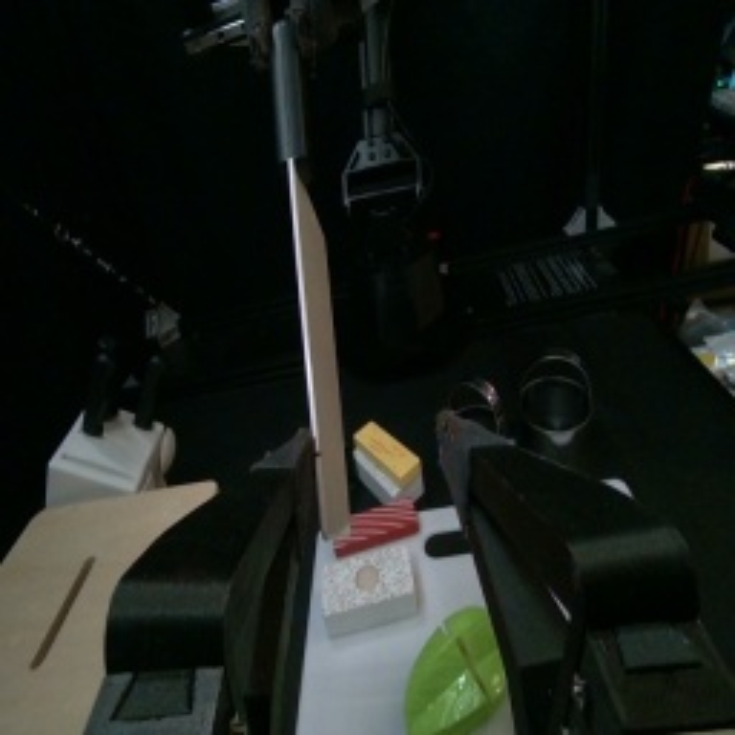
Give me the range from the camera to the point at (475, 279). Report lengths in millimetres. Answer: 626 millimetres
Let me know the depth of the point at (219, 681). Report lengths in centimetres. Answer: 7.0 centimetres
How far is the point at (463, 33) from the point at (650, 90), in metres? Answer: 0.246 metres
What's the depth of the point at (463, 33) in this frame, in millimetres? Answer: 562 millimetres
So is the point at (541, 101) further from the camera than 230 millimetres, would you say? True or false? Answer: True
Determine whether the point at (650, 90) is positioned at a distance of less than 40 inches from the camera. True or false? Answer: True
